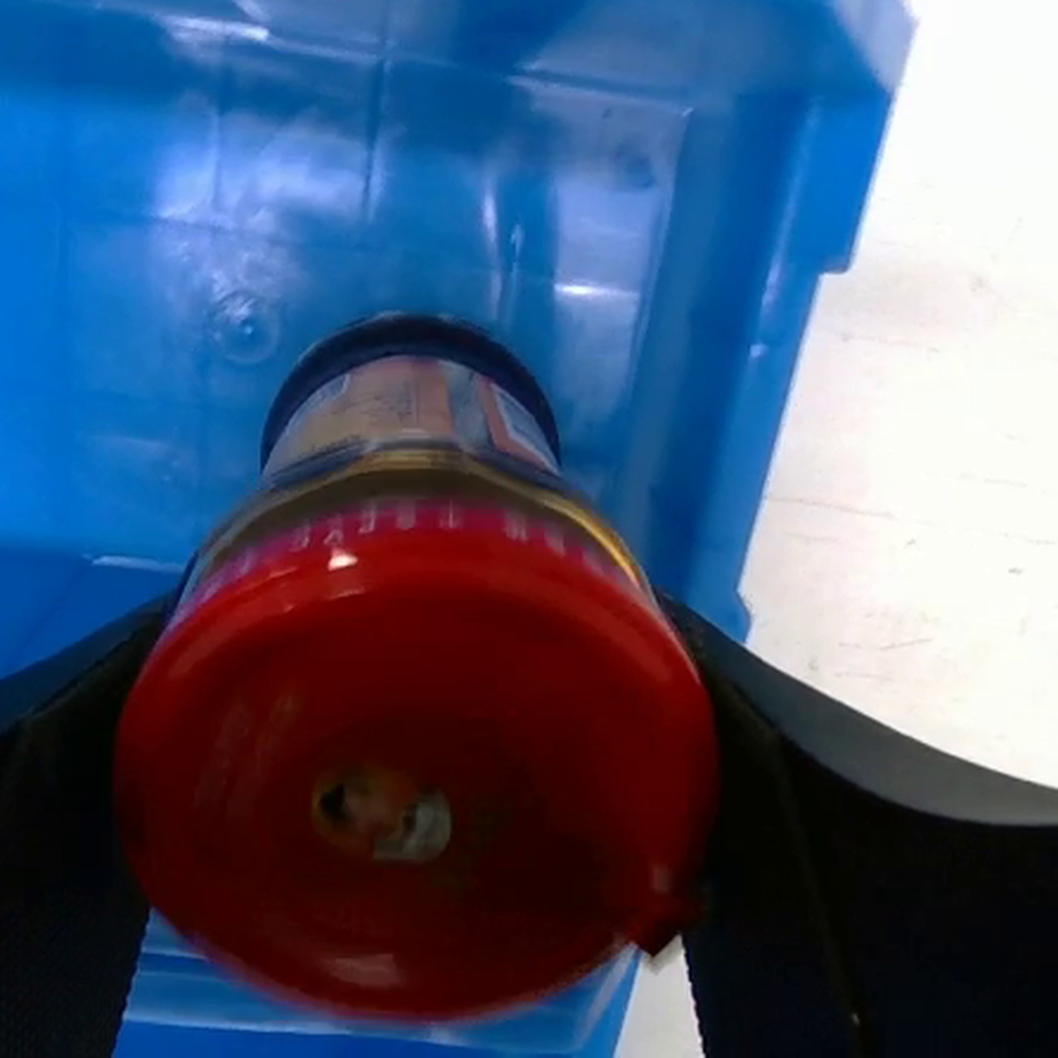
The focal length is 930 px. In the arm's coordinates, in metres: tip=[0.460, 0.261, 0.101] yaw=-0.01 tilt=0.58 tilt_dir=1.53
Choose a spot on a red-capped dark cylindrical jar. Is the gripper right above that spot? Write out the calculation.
Red-capped dark cylindrical jar: at (420, 749)
Spot straight below the gripper: (420, 607)
Error right in the picture ≈ 0.002 m
Error up in the picture ≈ 0.010 m, ignoring height (the point only appears below the landing spot because of the viewpoint)
Picture right, in the arm's axes = (cos(yaw), sin(yaw)) = (cos(-0.01), sin(-0.01)) = (1.000, -0.010)
Picture up, in the arm's axes = (-sin(yaw), cos(yaw)) = (0.010, 1.000)
Move = error right · picture right + error up · picture up = 0.002 · (1.000, -0.010) + 0.010 · (0.010, 1.000) = (0.002, 0.010) m
Target = tip + move = (0.460, 0.261) + (0.002, 0.010) = (0.462, 0.271) m
Length of the move = √(0.002² + 0.010²) = 0.010 m
Lined up (within 0.02 m)? 0.010 < 0.02, so yes
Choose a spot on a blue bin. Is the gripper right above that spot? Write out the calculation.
Blue bin: at (46, 181)
Spot straight below the gripper: (420, 607)
Error right in the picture ≈ -0.084 m
Error up in the picture ≈ 0.067 m
Picture right, in the arm's axes = (cos(yaw), sin(yaw)) = (cos(-0.01), sin(-0.01)) = (1.000, -0.010)
Picture up, in the arm's axes = (-sin(yaw), cos(yaw)) = (0.010, 1.000)
Move = error right · picture right + error up · picture up = -0.084 · (1.000, -0.010) + 0.067 · (0.010, 1.000) = (-0.083, 0.068) m
Target = tip + move = (0.460, 0.261) + (-0.083, 0.068) = (0.377, 0.329) m
Length of the move = √((-0.083)² + 0.068²) = 0.107 m
Lined up (within 0.02 m)? 0.107 ≥ 0.02, so no
